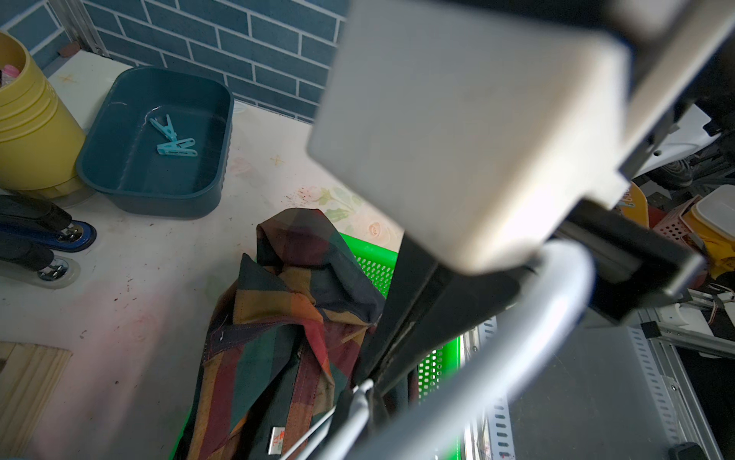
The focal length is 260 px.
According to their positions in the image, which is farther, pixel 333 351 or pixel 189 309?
pixel 189 309

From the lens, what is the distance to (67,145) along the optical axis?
1.032 feet

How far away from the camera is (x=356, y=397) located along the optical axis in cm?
8.7

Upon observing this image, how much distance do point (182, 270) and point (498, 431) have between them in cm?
51.4

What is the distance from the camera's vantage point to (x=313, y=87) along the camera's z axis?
0.554 meters

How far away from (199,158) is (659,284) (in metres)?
0.537

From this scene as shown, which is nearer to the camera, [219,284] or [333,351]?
[333,351]

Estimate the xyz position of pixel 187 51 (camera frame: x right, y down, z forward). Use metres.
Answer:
(-0.348, -0.368, 0.521)

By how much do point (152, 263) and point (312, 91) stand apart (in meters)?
0.436

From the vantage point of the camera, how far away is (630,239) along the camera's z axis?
2.93 inches

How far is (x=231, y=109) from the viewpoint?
1.435 feet

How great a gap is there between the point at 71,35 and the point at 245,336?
0.696 m

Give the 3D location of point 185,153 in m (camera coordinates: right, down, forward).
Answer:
(-0.292, -0.146, 0.433)

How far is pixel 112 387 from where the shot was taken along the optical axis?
28.8 centimetres

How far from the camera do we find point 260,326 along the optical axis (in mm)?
229

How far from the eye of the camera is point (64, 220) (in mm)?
309

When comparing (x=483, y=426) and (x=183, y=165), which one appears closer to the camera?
(x=483, y=426)

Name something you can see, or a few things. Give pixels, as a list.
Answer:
- dark tray [158,198]
